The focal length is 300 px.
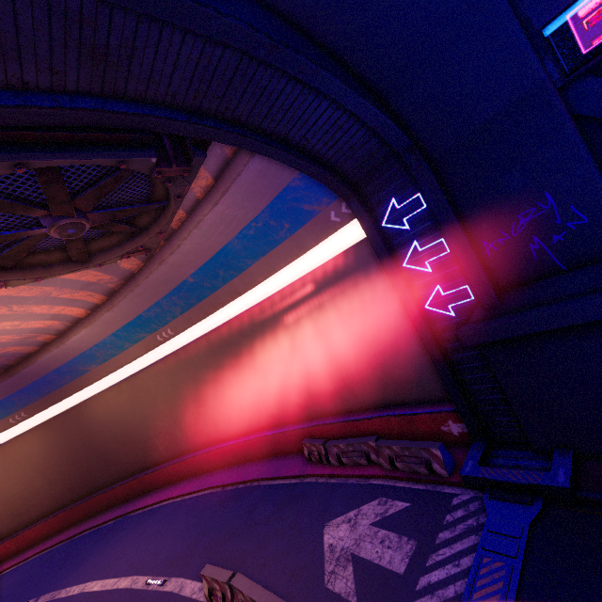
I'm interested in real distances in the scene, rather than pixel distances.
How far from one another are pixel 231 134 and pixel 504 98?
19.7ft

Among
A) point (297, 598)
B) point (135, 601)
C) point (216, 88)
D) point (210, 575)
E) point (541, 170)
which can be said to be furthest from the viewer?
point (135, 601)

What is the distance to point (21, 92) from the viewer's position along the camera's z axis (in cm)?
452

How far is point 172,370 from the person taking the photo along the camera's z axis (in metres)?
19.1

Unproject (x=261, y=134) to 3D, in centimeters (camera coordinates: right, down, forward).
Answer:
(-97, -415, 749)

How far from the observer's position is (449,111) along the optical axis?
6980 millimetres

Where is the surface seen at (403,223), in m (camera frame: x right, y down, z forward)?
(3.03, -2.28, 8.85)

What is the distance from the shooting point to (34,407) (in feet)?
71.1

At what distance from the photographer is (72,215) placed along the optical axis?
277 inches

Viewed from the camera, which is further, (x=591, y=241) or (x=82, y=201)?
(x=82, y=201)

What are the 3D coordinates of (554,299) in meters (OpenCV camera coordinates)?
(5.72, -0.03, 6.80)

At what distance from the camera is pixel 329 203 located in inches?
400

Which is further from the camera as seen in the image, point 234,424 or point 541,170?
point 234,424

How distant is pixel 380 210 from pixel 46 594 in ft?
75.8

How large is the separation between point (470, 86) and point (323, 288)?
7.70 metres

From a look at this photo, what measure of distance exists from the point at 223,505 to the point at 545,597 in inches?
500

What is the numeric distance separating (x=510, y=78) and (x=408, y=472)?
434 inches

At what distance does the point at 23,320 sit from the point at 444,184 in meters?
18.1

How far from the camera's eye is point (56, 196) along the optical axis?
6.25 metres

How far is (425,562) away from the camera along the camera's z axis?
280 inches

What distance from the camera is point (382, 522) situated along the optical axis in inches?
348

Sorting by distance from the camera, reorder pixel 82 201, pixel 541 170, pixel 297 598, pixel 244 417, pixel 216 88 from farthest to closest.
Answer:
1. pixel 244 417
2. pixel 297 598
3. pixel 82 201
4. pixel 541 170
5. pixel 216 88
